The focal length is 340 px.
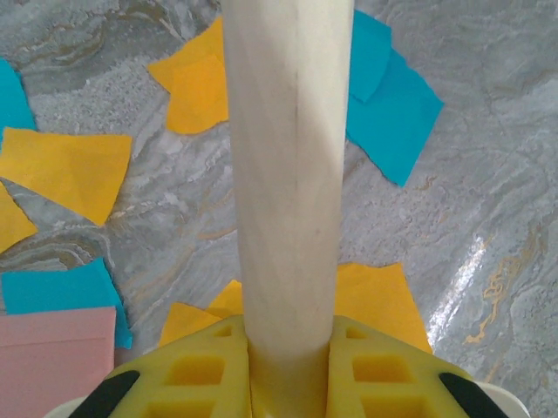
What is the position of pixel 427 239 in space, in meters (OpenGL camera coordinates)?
(0.082, -0.017, -0.193)

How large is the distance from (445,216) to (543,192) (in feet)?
0.198

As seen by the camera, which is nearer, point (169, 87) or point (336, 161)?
point (336, 161)

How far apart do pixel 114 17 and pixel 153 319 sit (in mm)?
185

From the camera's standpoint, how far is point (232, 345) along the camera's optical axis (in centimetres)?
7.0

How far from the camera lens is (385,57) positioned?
20.3 centimetres

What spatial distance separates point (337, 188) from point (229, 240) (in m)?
0.137

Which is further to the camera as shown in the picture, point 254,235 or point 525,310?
point 525,310

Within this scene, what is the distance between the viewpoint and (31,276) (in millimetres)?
189

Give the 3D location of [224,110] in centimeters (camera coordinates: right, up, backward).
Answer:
(-3.5, 5.9, -20.1)

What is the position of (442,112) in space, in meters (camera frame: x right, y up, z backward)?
(0.095, 0.058, -0.204)

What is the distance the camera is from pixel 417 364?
6.4 cm

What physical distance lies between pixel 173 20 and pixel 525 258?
0.829ft

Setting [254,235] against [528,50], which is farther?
[528,50]

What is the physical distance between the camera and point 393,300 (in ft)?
0.617

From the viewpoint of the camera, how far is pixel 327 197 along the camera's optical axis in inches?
2.41

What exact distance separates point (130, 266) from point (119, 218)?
2.9cm

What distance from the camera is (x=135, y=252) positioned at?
192 mm

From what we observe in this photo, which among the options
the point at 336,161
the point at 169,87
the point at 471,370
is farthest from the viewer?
the point at 169,87

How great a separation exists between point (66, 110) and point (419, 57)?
0.711ft

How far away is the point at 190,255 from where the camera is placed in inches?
7.54

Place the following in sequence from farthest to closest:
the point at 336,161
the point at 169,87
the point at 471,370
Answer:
the point at 169,87 > the point at 471,370 > the point at 336,161

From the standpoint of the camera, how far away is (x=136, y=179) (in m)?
0.198
